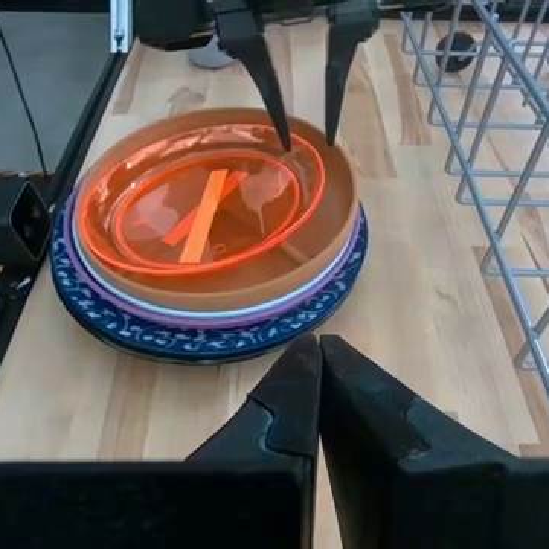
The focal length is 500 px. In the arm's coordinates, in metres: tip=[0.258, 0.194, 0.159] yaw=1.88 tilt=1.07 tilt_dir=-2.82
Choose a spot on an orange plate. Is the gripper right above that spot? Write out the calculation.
Orange plate: at (208, 206)
Going straight down, the gripper lands at: (310, 543)
Offset right in the image: about -0.064 m
Offset up in the image: about 0.191 m
Image right, in the arm's axes = (cos(yaw), sin(yaw)) = (cos(1.88), sin(1.88)) = (-0.304, 0.953)
Image up, in the arm's axes = (-sin(yaw), cos(yaw)) = (-0.953, -0.304)
Move = offset right * image right + offset up * image up = -0.064 * (-0.304, 0.953) + 0.191 * (-0.953, -0.304) = (-0.163, -0.119) m
Goal = tip + move = (0.258, 0.194) + (-0.163, -0.119) = (0.095, 0.075) m
Length of the move = sqrt((-0.163)^2 + (-0.119)^2) = 0.202 m
Lined up (within 0.02 m)? 0.202 >= 0.02, so no
